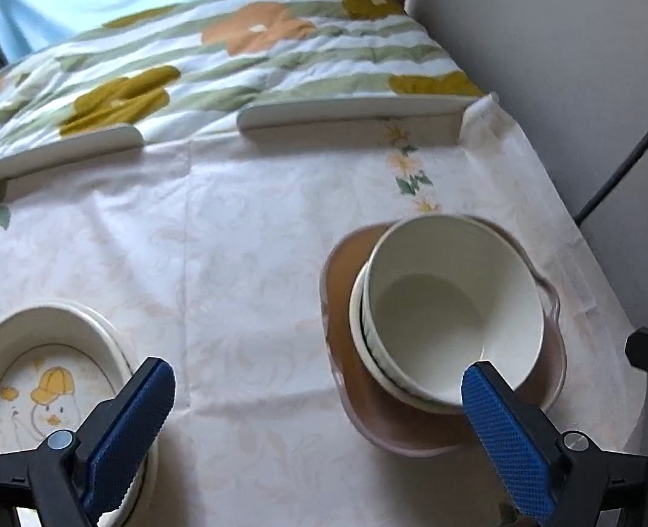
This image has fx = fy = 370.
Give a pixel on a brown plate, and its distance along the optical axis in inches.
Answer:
[339, 285], 8.3 in
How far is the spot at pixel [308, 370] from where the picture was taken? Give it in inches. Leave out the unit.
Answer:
9.6
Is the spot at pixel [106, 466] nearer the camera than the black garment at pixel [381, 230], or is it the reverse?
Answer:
not in the image
